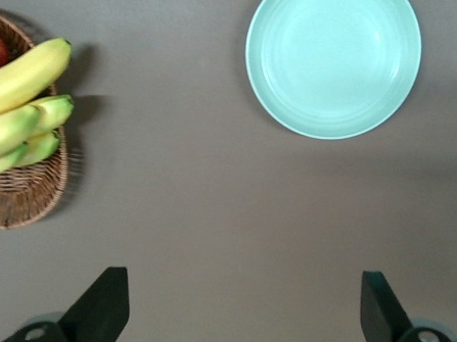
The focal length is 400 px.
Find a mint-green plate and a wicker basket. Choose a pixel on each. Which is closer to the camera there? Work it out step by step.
Mint-green plate: pixel (333, 50), depth ≈ 46.7 cm
Wicker basket: pixel (11, 201), depth ≈ 52.2 cm
Compare the depths: 46.7 < 52.2
Closer: mint-green plate
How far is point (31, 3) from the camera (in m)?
0.468
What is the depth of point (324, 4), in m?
0.454
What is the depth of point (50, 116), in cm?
43.8
